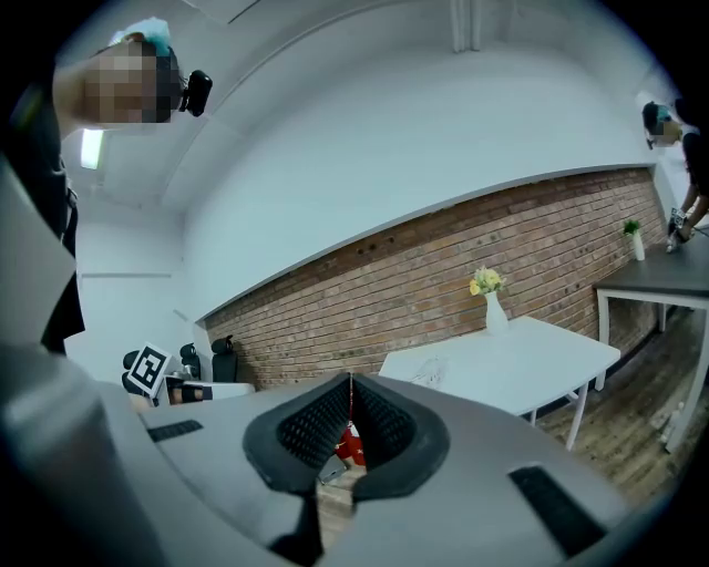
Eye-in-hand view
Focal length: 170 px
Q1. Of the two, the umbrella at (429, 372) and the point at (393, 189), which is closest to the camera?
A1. The umbrella at (429, 372) is in front.

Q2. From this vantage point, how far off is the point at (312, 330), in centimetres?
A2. It's roughly 109.2 cm from the lens.

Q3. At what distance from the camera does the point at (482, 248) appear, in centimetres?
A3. About 73.5 cm.

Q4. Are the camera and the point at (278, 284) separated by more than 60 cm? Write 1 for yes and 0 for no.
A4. 1

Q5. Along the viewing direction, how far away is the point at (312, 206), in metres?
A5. 0.918 m.

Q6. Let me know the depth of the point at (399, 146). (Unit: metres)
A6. 0.734 m.

